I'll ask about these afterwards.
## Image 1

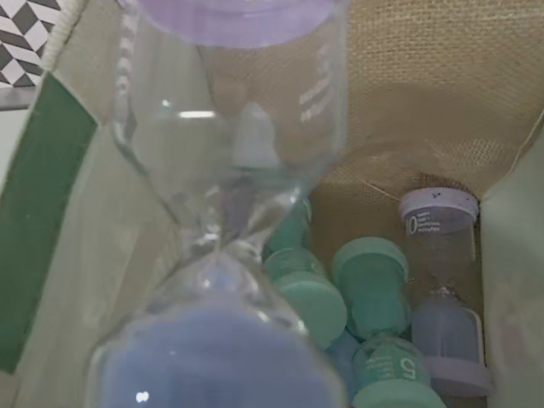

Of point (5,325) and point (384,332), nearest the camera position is point (5,325).
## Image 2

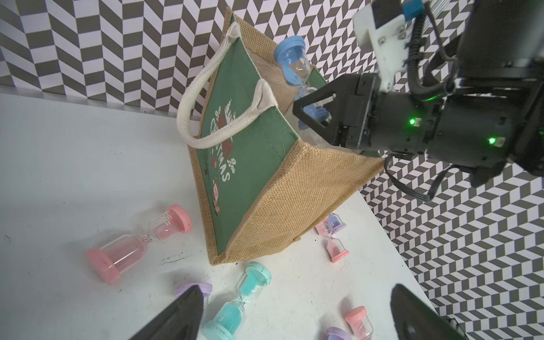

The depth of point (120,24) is 282 millimeters.
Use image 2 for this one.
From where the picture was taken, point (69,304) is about 193 millimeters away.
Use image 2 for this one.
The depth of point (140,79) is 345 millimeters.
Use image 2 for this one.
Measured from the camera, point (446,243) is 560 millimeters away.
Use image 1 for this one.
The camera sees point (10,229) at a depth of 141 millimeters.
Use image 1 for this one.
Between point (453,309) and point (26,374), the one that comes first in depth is point (26,374).
